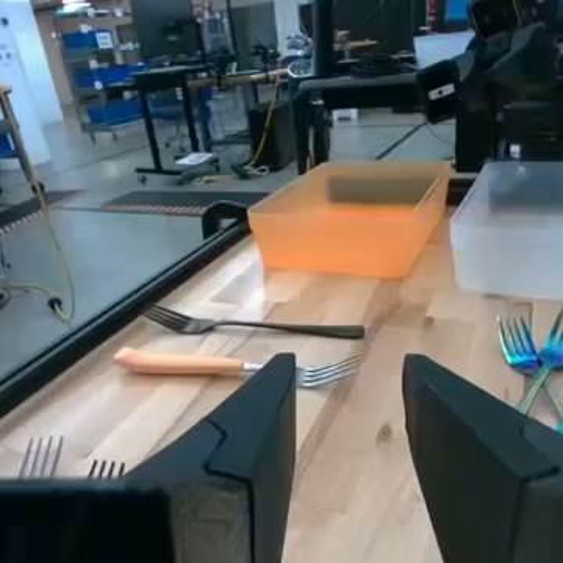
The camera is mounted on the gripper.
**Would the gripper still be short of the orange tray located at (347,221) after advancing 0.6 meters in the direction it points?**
no

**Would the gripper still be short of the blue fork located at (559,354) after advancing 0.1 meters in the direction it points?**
yes

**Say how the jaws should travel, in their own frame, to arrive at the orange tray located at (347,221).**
Move the gripper 0.032 meters right, 0.057 meters down and 0.404 meters forward.

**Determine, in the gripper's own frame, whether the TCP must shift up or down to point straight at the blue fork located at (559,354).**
In the tool frame, the vertical direction toward the blue fork located at (559,354) is down.

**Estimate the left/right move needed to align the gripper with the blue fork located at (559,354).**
It's 0.174 meters right.

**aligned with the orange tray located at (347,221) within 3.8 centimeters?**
no

